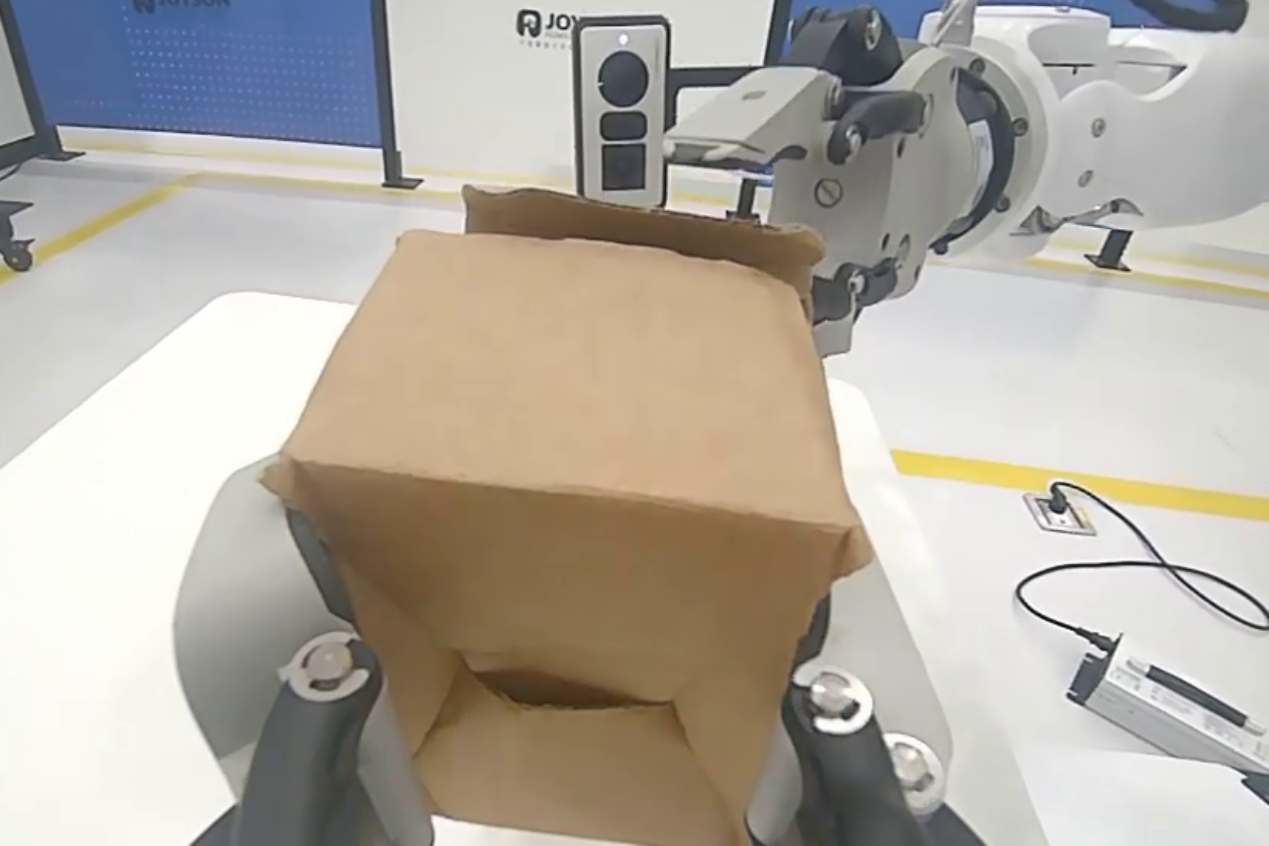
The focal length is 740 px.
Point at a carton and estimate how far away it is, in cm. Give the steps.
Position in the image: (563, 465)
Endpoints: (268, 470), (867, 560)
Span in the image = sqrt((867 - 268)**2 + (560 - 470)**2) = 606 px
Physical span ~ 8.3 cm
Distance = focal length * physical span / span in the image = 740 * 8.3 / 606 = 10.1 cm
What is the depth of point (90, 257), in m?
2.278
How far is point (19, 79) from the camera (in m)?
2.889
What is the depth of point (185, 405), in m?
0.530
